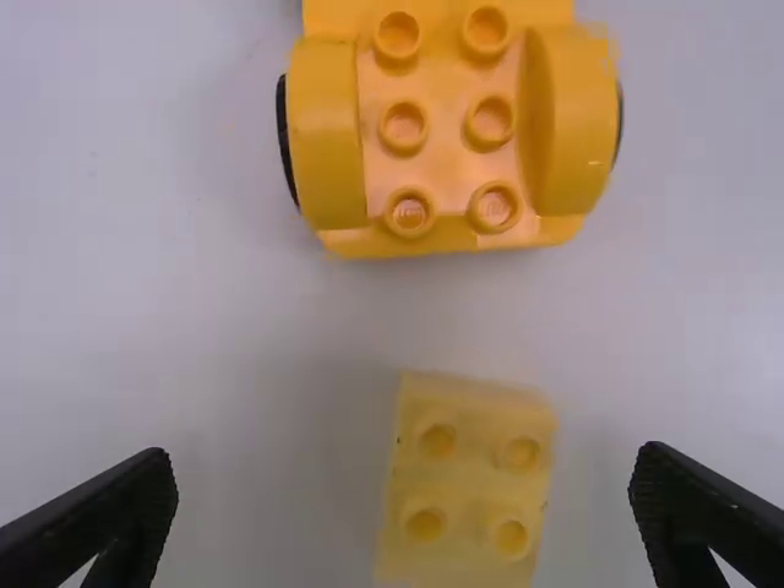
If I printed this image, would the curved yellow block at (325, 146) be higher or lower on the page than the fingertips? Higher.
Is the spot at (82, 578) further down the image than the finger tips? Yes.
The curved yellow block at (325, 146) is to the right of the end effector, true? No.
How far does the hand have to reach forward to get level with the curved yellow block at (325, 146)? Roughly 1.1 centimeters.
